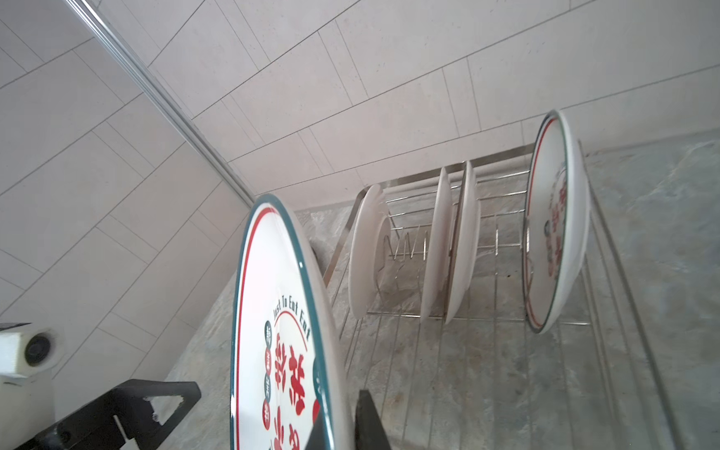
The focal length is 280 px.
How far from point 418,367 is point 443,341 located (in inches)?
1.84

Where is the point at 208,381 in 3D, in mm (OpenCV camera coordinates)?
(-307, 295, 519)

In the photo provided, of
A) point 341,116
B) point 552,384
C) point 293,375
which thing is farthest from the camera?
point 341,116

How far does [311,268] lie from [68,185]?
0.76 m

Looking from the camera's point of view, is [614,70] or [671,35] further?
[614,70]

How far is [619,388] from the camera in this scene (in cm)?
26.9

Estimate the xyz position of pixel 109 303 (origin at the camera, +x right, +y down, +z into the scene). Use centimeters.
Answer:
(-56.2, 16.3, 57.3)

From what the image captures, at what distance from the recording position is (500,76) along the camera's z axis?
46.7cm

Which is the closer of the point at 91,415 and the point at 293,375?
the point at 293,375

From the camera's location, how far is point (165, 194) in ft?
2.29

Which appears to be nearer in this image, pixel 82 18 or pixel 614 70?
pixel 614 70

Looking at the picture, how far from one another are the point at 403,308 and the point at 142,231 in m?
0.65

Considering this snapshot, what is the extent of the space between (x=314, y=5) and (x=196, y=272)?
25.48 inches

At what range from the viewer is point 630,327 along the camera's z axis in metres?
0.30

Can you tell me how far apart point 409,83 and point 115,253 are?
71.1 cm

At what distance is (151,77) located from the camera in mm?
683

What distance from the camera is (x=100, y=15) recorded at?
613 mm

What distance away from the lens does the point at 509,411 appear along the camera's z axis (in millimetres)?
290

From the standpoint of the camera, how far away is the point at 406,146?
0.60 m

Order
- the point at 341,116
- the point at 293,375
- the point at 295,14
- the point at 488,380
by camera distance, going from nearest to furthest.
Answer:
1. the point at 293,375
2. the point at 488,380
3. the point at 295,14
4. the point at 341,116

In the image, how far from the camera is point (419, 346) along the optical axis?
380 mm

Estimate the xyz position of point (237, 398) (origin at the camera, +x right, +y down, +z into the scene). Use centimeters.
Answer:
(-9.4, 12.4, 19.7)

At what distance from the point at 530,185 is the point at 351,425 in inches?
15.02
